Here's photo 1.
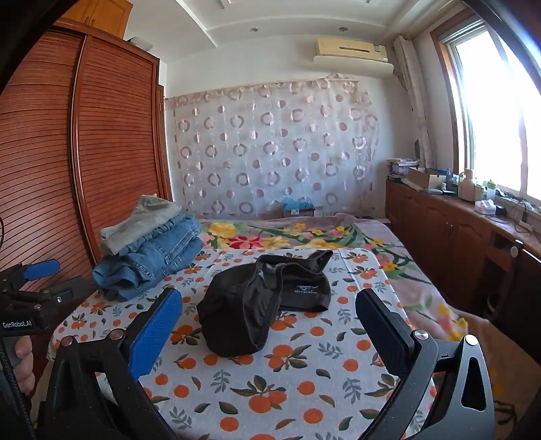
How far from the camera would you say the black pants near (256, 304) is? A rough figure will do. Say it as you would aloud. twenty-six centimetres
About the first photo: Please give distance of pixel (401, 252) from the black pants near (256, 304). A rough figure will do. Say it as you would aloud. one hundred one centimetres
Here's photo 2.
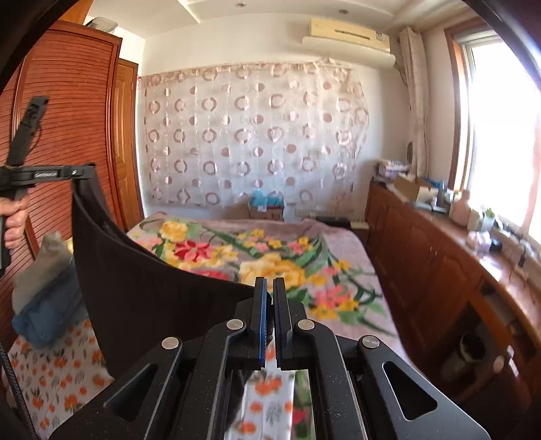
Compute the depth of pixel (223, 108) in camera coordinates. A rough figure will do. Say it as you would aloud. one hundred sixty-seven centimetres
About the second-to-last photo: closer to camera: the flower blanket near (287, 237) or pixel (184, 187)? the flower blanket near (287, 237)
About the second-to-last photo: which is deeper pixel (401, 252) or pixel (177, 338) pixel (401, 252)
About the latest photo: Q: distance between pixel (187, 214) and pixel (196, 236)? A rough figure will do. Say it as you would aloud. one hundred four centimetres
